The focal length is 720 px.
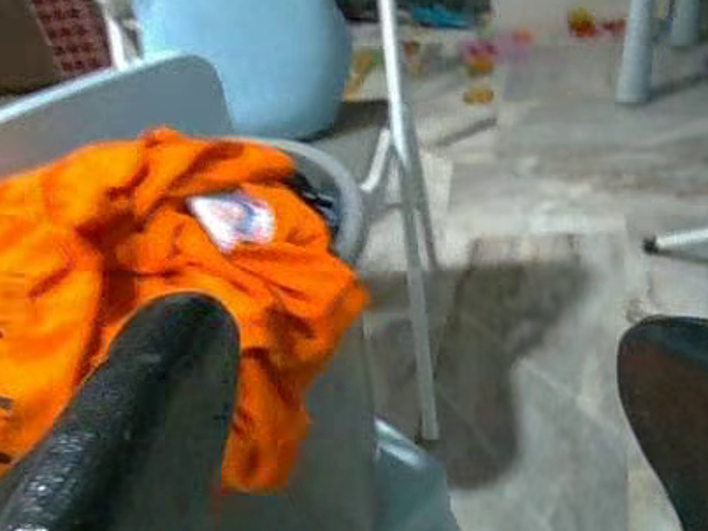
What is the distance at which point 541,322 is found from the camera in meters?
1.188

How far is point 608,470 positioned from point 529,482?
4.25 inches

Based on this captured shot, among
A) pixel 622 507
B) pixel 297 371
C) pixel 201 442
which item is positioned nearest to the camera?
pixel 201 442

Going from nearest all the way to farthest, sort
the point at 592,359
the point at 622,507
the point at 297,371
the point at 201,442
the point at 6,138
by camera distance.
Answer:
the point at 201,442
the point at 297,371
the point at 6,138
the point at 622,507
the point at 592,359

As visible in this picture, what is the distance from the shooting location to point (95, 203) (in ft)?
1.380

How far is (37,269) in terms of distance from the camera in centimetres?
41.5

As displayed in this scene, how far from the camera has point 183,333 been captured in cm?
8.6

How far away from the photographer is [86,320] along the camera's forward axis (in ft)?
1.266

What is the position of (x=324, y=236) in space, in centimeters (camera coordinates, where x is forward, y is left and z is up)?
(43.2, 1.7, 1.7)

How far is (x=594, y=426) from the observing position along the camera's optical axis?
3.263ft

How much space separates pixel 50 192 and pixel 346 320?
22.9cm

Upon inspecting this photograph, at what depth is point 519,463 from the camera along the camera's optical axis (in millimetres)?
967

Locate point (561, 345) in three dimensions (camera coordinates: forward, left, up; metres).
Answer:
(1.134, -0.338, -0.131)

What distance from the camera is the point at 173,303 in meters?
0.094

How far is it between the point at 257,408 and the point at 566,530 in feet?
2.151

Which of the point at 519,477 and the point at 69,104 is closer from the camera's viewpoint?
the point at 69,104

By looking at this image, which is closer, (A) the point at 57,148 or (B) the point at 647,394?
(B) the point at 647,394

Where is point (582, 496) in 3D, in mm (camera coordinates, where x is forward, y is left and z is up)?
(908, -301, -305)

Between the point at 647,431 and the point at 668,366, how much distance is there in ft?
0.041

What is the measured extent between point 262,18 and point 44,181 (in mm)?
537

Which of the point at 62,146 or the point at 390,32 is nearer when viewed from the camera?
the point at 62,146

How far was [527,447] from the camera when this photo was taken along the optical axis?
986mm

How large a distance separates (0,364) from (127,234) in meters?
0.099
